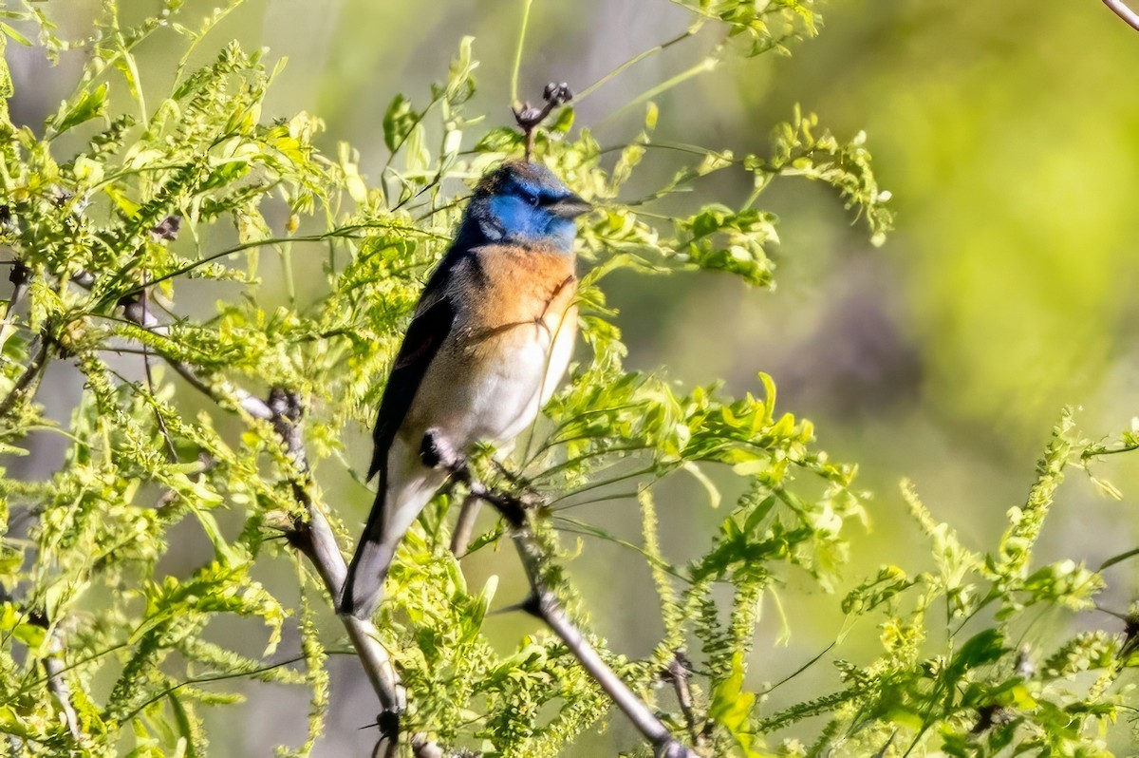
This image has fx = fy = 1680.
the bird at <472, 351> size along longest axis (millimeters): 133
the bird at <472, 351> depth value (millimeters): 482
